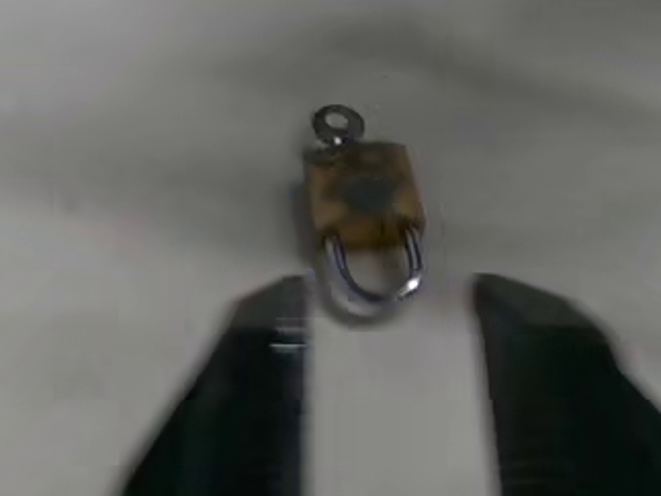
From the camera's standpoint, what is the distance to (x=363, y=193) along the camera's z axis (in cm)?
16.7

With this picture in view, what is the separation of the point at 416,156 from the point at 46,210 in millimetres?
83

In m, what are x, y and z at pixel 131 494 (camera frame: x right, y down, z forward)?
(-0.017, 0.021, 0.068)

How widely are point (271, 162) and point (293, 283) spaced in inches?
3.69

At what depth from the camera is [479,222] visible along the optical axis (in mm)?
175

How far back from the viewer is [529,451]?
7.7 centimetres

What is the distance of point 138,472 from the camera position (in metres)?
0.07

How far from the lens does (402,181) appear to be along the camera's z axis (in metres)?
0.17

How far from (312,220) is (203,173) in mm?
28

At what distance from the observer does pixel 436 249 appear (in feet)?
0.56

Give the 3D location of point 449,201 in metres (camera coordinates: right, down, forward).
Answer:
(0.026, -0.010, 0.178)

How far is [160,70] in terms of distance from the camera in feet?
0.67

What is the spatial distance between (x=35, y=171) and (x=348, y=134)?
7.2cm

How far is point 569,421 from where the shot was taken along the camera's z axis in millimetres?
71

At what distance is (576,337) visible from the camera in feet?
0.26

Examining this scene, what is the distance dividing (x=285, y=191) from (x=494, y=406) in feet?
0.33

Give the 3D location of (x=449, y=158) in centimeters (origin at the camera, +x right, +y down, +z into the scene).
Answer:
(2.7, -2.0, 18.6)

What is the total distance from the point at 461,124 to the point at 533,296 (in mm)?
110
